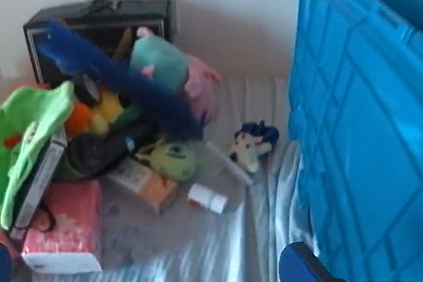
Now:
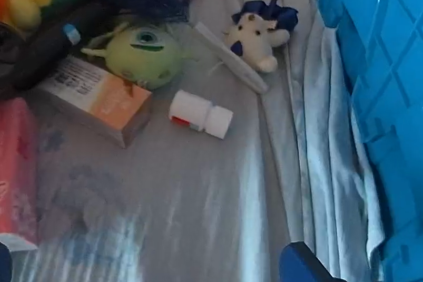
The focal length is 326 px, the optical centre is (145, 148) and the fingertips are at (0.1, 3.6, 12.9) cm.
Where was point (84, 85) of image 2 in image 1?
[136, 177]
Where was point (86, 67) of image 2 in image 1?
[137, 165]
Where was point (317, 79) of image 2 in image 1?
[288, 175]
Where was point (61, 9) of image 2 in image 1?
[123, 126]
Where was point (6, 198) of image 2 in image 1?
[89, 235]
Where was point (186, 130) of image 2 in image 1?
[198, 208]
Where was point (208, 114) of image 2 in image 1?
[212, 198]
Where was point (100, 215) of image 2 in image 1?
[141, 254]
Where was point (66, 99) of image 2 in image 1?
[125, 184]
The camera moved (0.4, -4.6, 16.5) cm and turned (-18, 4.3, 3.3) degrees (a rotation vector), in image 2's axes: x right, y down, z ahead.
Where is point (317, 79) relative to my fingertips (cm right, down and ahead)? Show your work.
In image 1: (288, 175)
Lens distortion: too large to triangulate
Depth by eye: about 28.5 cm
Right of the camera: about 17.0 cm
Down from the camera: about -6.8 cm
From the fingertips = (right, down, depth) - fingertips = (17.0, -6.8, 28.5) - (0.1, 3.6, 12.9) = (16.9, -10.4, 15.6) cm
Between the fingers? no
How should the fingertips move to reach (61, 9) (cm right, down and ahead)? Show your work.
In image 1: (123, 126)
Lens distortion: too large to triangulate
Depth by eye: about 27.8 cm
Right of the camera: about -7.9 cm
Down from the camera: about -13.0 cm
From the fingertips = (right, down, depth) - fingertips = (-7.9, -13.0, 27.8) - (0.1, 3.6, 12.9) = (-8.0, -16.6, 14.9) cm
Between the fingers? no
